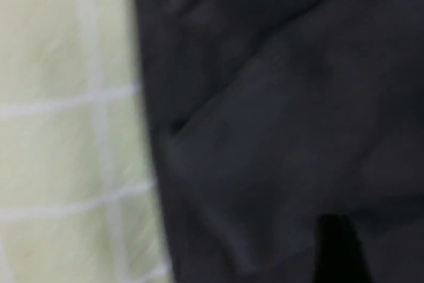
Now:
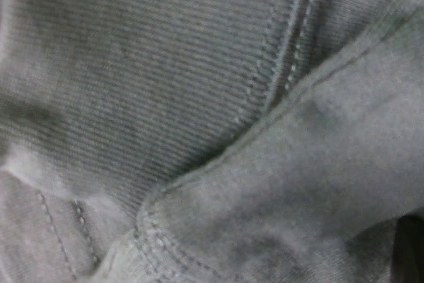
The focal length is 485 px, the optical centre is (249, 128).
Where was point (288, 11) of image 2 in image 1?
out of view
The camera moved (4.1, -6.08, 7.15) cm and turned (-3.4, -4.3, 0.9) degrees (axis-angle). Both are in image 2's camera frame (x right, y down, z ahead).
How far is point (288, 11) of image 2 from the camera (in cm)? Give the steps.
Same point in image 1: out of view, so can't triangulate
Depth ≈ 8.9 cm
